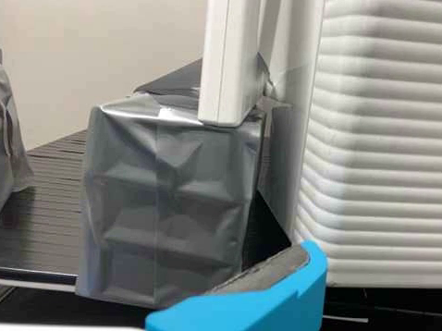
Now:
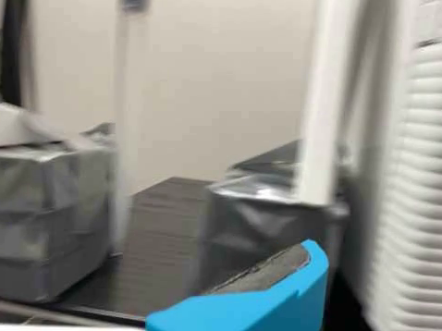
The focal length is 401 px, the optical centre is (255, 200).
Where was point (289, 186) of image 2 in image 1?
[196, 108]
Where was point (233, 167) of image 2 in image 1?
[134, 91]
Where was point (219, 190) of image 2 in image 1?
[108, 110]
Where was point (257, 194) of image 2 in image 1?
[155, 115]
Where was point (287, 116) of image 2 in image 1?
hidden
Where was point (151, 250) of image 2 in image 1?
[62, 197]
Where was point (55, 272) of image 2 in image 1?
out of view
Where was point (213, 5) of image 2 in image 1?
out of view
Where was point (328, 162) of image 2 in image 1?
[237, 70]
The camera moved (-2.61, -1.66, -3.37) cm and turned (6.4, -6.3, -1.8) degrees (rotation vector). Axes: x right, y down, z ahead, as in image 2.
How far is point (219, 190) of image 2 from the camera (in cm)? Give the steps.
Same point in image 1: (108, 110)
Lens distortion: small
Without the rotation = (108, 110) rotated by (-6.4, 6.3, 1.8) degrees = (161, 155)
Shift in x = 161 - 219 = -58 px
Pixels from centre = 161 - 255 = -94 px
Depth = (focal length × move right - pixels from centre × move ahead) / shift = (401 × (-2.61) - (-94) × (-3.37)) / (-58) = (-1046.61 - 316.78) / (-58) = -1363.39 / (-58) = 23.5 cm
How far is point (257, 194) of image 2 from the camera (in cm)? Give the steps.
Same point in image 1: (155, 115)
Lens distortion: small
Without the rotation = (155, 115) rotated by (-6.4, 6.3, 1.8) degrees = (204, 160)
Shift in x = 204 - 257 = -53 px
Pixels from centre = 204 - 255 = -51 px
Depth = (focal length × move right - pixels from centre × move ahead) / shift = (401 × (-2.61) - (-51) × (-3.37)) / (-53) = (-1046.61 - 171.87) / (-53) = -1218.48 / (-53) = 23.0 cm
